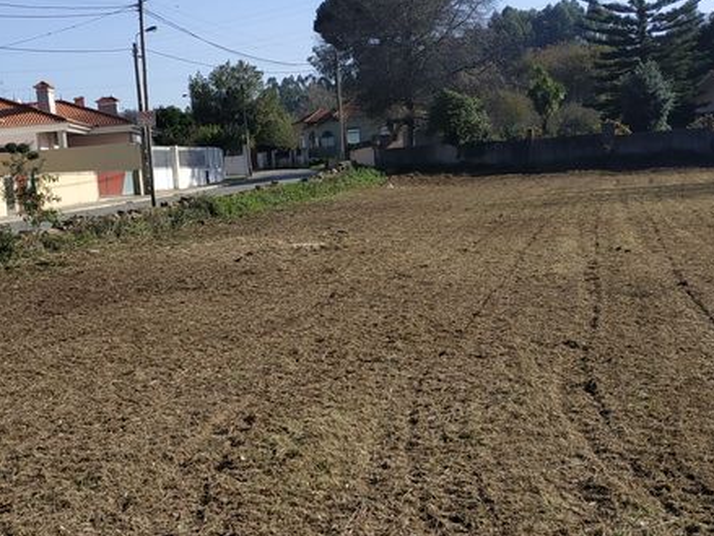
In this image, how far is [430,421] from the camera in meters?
6.27

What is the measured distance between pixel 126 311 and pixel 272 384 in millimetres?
4261

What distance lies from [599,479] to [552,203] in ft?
69.9

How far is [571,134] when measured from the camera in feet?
175

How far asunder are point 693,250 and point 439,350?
743 cm

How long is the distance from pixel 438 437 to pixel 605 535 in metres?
1.61

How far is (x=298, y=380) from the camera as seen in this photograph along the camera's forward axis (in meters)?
7.48

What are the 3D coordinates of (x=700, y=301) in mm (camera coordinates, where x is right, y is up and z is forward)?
(3347, -330, 10362)

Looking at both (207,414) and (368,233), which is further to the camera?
(368,233)

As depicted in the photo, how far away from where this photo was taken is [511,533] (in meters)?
4.44

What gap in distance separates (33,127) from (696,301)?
1817 inches

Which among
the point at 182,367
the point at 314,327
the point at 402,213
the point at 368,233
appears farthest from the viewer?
the point at 402,213

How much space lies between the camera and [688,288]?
11.3 meters

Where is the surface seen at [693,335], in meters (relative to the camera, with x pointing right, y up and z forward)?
(2.74, -0.56, 8.65)

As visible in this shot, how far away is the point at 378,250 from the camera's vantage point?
16.8 metres

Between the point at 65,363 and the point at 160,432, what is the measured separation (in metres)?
2.51

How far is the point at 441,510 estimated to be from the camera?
472 cm

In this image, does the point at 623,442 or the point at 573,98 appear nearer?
the point at 623,442

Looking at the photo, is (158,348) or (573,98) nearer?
(158,348)

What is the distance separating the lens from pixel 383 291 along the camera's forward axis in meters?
12.0

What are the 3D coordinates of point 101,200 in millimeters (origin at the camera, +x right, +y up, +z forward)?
(-10926, 2889, 42743)

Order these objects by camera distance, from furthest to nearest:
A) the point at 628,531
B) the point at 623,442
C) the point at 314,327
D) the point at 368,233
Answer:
the point at 368,233, the point at 314,327, the point at 623,442, the point at 628,531

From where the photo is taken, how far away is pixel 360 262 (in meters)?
15.2
